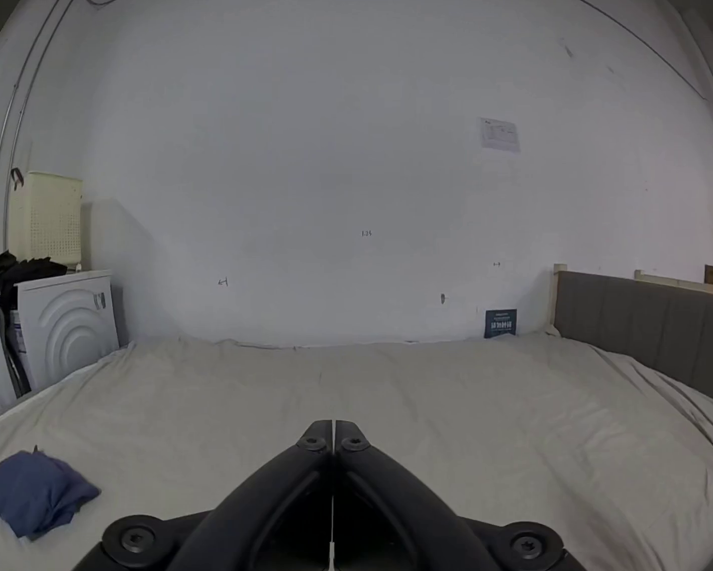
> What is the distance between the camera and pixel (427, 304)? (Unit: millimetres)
Maybe 1240 mm.
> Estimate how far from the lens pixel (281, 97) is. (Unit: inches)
Its depth is about 43.5 in.
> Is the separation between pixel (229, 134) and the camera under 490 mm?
no
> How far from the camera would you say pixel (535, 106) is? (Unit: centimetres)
About 116.5 cm from the camera.
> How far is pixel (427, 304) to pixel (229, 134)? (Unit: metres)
They're about 1.187 m apart.
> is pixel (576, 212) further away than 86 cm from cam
yes
